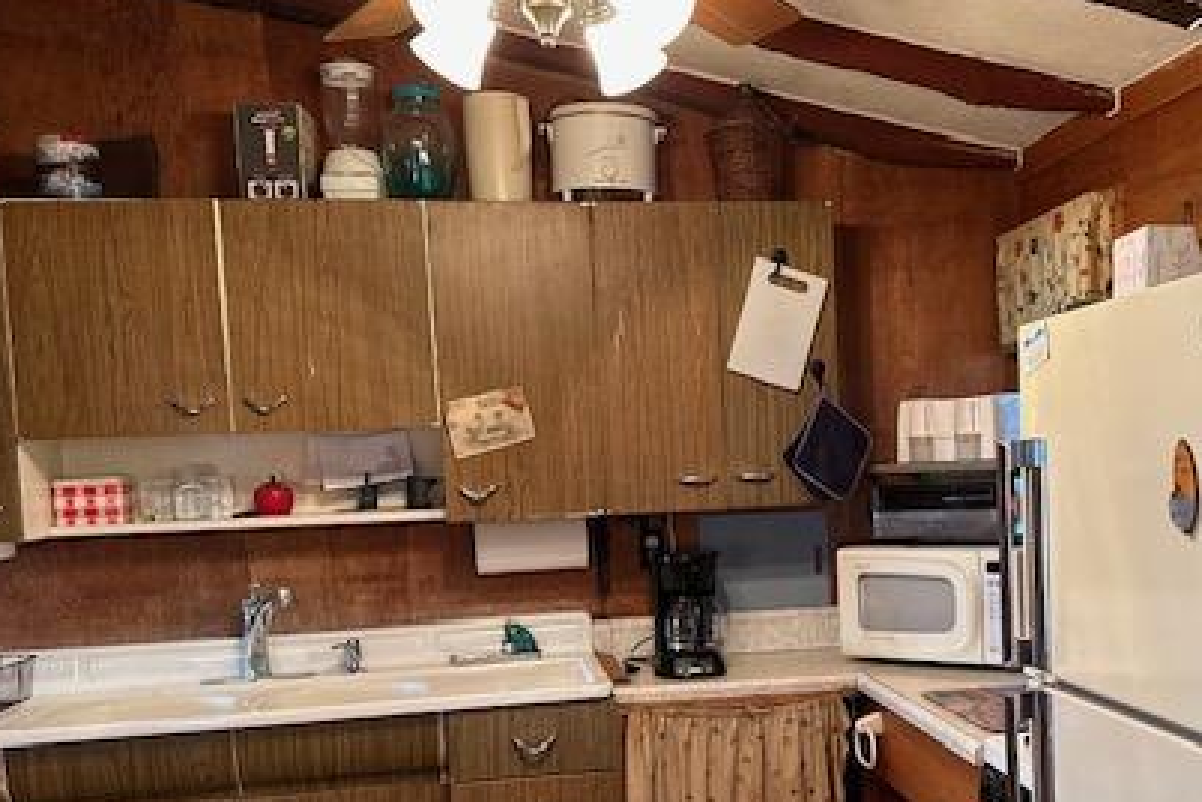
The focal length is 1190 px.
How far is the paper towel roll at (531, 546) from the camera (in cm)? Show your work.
Endpoints: (473, 550), (589, 544)
Physical span ≈ 31.9 cm
Span in the image = √((589 - 473)² + (550 - 544)²) = 116 px
Distance = focal length · physical span / span in the image = 1190 · 31.9 / 116 = 327.2 cm
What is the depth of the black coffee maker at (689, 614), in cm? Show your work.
Endpoints: (680, 549), (690, 680)
Physical span ≈ 35.3 cm
Span in the image = √((690 - 680)² + (680 - 549)²) = 131 px
Distance = focal length · physical span / span in the image = 1190 · 35.3 / 131 = 320.7 cm
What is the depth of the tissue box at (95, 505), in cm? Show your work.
Endpoints: (49, 504), (132, 500)
Physical span ≈ 20.4 cm
Span in the image = √((132 - 49)² + (504 - 500)²) = 83 px
Distance = focal length · physical span / span in the image = 1190 · 20.4 / 83 = 292.5 cm
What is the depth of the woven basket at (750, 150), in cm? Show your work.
Endpoints: (745, 85), (745, 200)
Physical span ≈ 31.0 cm
Span in the image = 200 - 85 = 115 px
Distance = focal length · physical span / span in the image = 1190 · 31.0 / 115 = 320.8 cm
